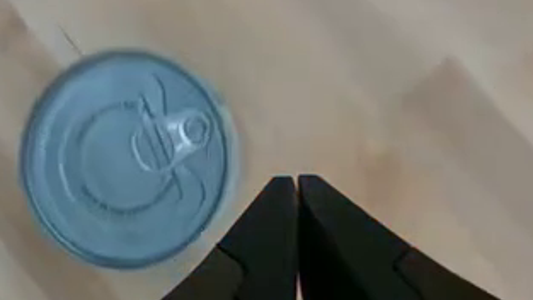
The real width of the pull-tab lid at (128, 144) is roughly 83 millimeters.
